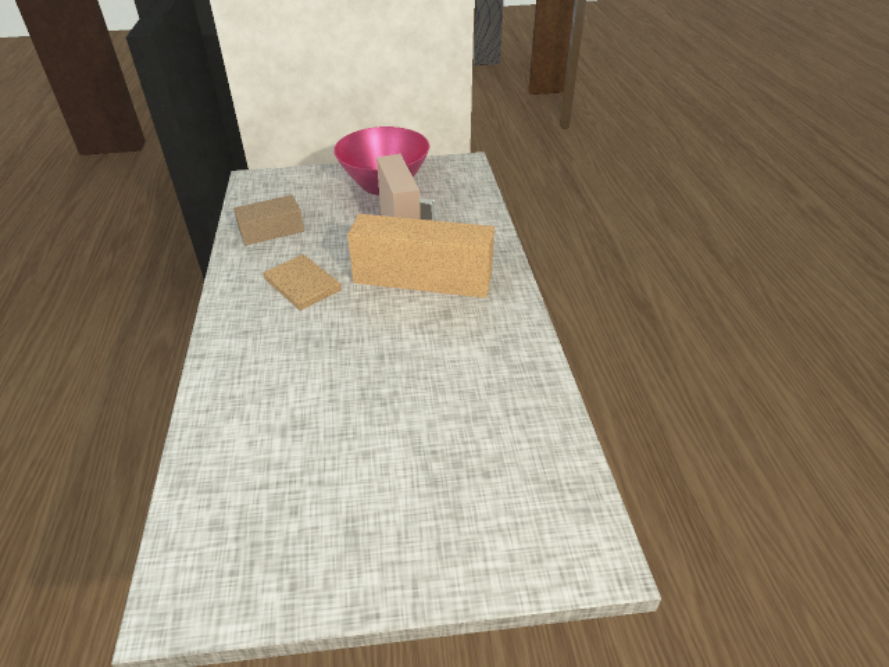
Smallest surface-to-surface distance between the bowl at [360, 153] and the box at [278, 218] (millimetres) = 107
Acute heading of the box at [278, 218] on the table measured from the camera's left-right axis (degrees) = 24
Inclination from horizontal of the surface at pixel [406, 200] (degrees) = 90
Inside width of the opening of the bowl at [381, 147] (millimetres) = 175
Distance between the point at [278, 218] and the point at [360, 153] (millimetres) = 262
